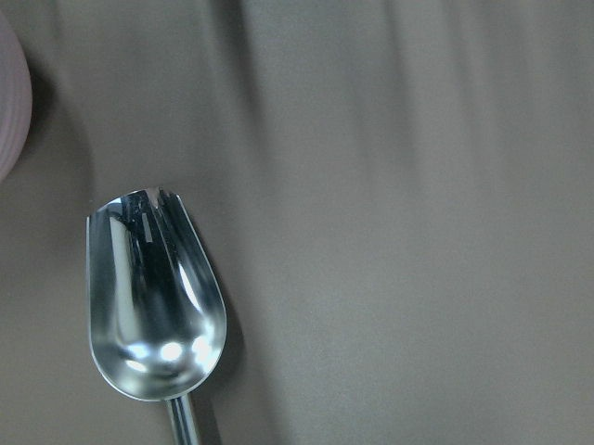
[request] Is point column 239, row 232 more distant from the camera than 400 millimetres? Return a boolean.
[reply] False
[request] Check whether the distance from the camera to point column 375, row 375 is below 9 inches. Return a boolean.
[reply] False
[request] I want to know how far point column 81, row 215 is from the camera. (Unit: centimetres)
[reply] 32.7 centimetres
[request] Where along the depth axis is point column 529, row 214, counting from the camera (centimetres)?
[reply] 31.9 centimetres
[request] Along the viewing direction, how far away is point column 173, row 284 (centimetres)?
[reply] 30.9 centimetres
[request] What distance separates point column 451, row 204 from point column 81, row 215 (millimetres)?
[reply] 280 millimetres
